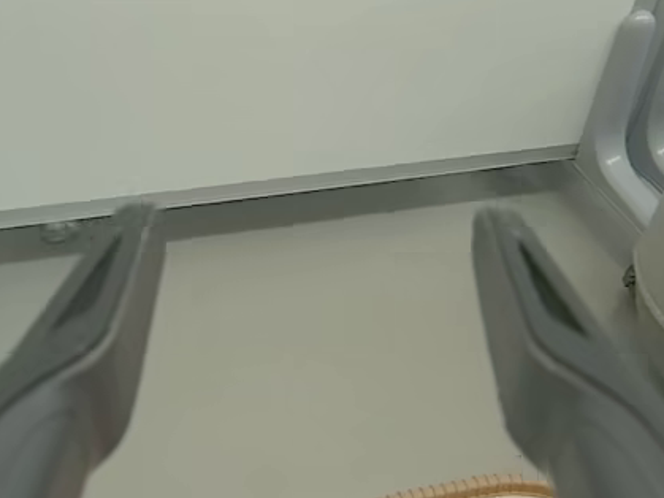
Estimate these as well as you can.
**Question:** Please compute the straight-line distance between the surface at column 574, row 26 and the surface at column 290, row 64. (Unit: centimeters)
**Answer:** 28.9 centimetres.

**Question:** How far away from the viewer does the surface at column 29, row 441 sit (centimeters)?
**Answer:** 7.5 centimetres.

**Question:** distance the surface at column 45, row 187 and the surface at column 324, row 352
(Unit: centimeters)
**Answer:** 29.6 centimetres.

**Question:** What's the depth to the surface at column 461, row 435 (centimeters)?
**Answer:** 65.4 centimetres.

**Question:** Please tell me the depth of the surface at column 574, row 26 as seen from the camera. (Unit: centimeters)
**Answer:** 75.8 centimetres.

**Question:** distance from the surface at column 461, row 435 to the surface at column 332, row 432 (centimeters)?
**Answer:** 11.0 centimetres.

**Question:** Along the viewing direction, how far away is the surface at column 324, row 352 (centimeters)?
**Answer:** 71.1 centimetres.

